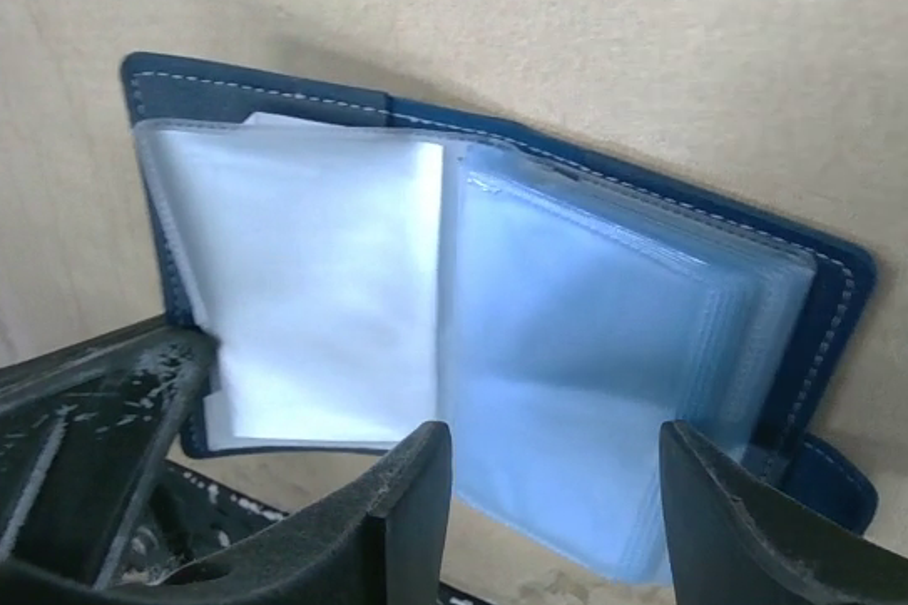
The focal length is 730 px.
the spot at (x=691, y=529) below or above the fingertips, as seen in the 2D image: below
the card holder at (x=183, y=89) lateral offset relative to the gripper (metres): left 0.077
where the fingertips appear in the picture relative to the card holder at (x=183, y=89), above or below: below
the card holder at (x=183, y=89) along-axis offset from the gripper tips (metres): 0.055
